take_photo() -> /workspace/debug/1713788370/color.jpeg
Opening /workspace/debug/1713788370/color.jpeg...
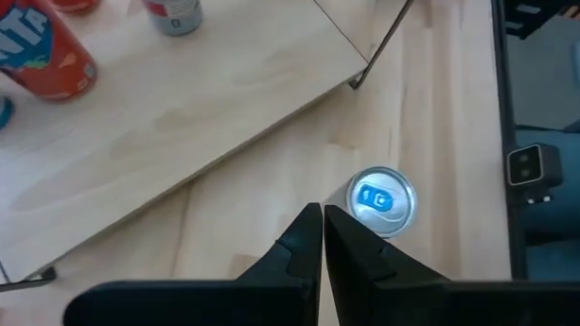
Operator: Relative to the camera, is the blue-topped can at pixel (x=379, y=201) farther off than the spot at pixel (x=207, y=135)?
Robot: no
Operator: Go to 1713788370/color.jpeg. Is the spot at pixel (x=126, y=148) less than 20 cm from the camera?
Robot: no
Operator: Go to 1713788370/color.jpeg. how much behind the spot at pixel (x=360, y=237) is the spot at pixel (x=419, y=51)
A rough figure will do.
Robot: 35 cm
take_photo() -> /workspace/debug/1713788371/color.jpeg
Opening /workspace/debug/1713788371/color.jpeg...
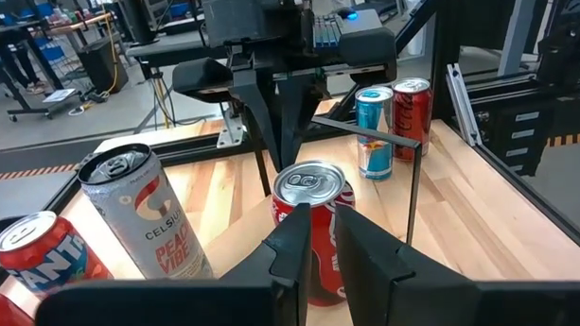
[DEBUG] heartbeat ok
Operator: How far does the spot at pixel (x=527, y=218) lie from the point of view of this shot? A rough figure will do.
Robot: 37 cm
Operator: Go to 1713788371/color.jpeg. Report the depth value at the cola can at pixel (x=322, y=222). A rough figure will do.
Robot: 21 cm
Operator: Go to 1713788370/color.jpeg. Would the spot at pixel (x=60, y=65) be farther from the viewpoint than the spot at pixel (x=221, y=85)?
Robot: no
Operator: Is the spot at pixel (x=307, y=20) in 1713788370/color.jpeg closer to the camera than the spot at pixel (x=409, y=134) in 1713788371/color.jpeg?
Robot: yes
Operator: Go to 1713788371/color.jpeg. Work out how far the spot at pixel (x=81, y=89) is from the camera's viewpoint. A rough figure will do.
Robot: 388 cm
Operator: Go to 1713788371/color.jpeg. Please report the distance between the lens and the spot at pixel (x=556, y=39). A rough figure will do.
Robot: 55 cm
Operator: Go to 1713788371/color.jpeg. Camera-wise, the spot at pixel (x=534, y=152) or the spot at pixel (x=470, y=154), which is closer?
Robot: the spot at pixel (x=470, y=154)
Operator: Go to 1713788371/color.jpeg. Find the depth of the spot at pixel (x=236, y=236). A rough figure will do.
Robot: 37 cm
